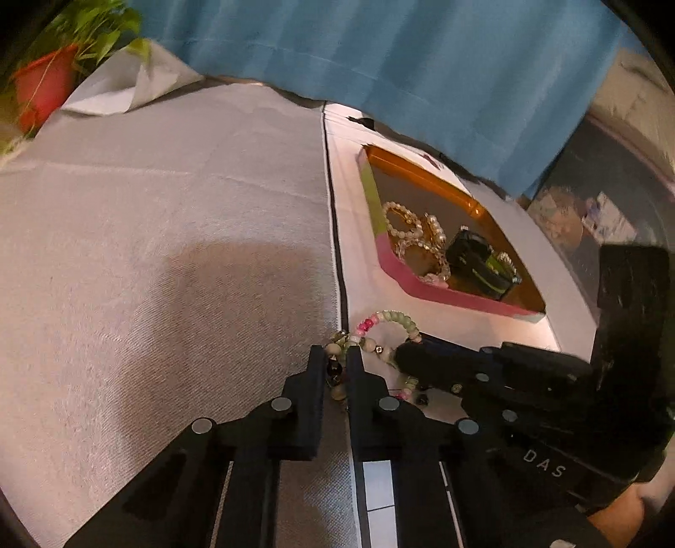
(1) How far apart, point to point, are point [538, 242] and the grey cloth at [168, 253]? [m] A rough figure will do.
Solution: 0.73 meters
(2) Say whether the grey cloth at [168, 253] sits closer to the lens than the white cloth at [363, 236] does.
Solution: yes
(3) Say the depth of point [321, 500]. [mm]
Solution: 88 millimeters
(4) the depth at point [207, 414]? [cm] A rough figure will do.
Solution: 10 centimeters
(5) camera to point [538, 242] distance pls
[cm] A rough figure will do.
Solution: 51 centimeters
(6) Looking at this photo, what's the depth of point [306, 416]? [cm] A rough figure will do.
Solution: 8 centimeters
